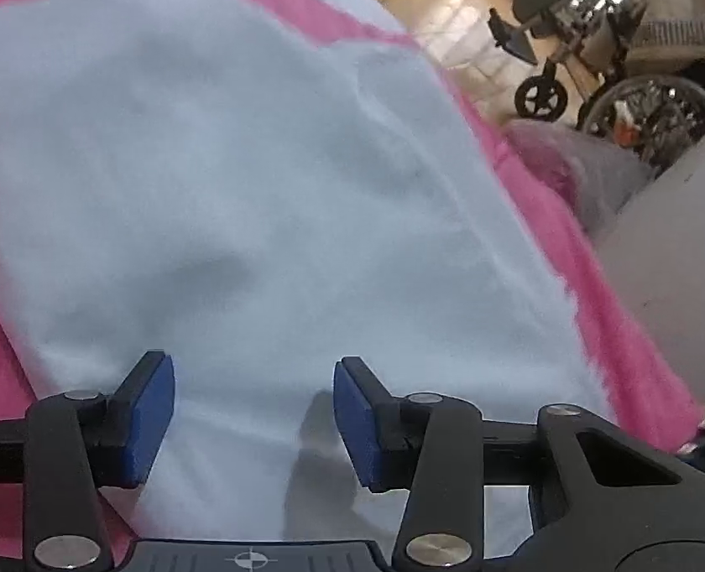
Seen from the camera, the surface at (165, 533) lies at a depth of 5 inches.
Seen from the camera, the surface at (142, 387) lies at a depth of 4 inches.
Comparing the surface at (415, 271) with the surface at (544, 59), the object at greater depth is the surface at (544, 59).
Measured from the camera, the surface at (686, 33) is 45 inches away.
The surface at (468, 49) and the surface at (360, 215) differ in depth, and the closer of them is the surface at (360, 215).
Going straight from the surface at (544, 59) to the surface at (468, 49) covers 9 inches.
The straight-line distance between the surface at (415, 271) and the surface at (165, 533) is 4 inches.
